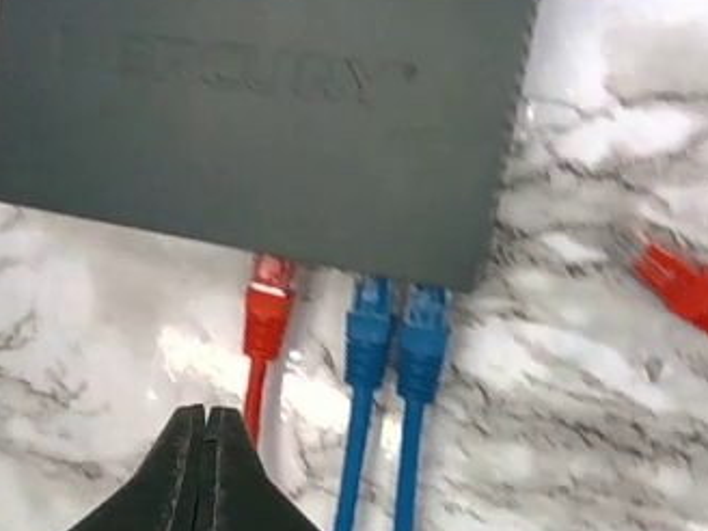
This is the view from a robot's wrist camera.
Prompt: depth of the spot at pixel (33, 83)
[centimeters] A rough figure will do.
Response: 25 centimeters from the camera.

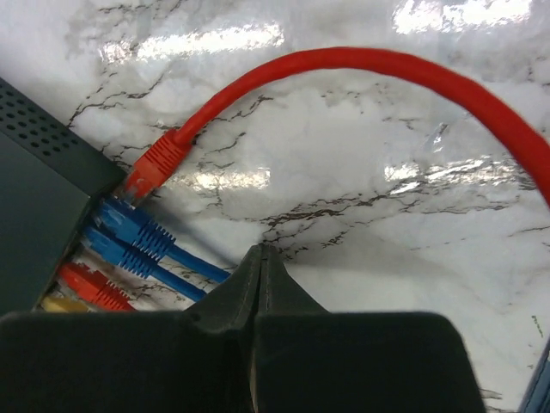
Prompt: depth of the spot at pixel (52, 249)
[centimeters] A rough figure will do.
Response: 14 centimeters from the camera.

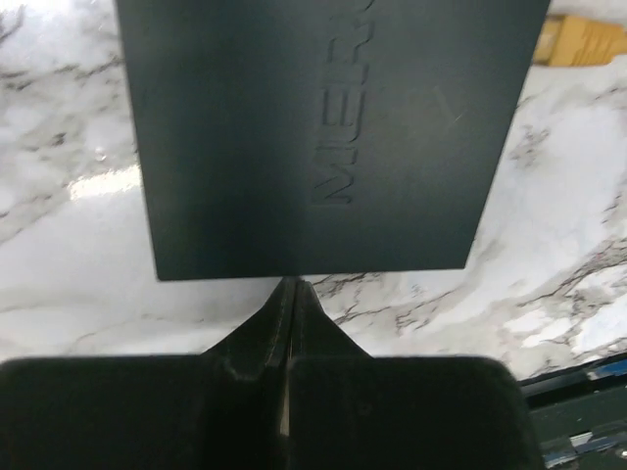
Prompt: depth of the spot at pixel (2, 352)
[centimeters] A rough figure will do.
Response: 14 centimeters from the camera.

